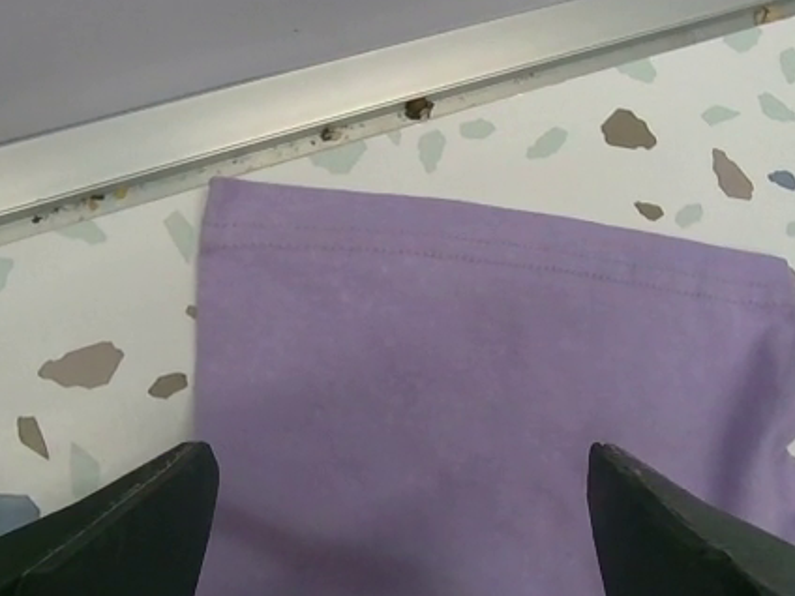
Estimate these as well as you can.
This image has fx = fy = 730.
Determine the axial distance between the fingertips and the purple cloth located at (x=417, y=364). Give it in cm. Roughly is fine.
6 cm along the approach axis.

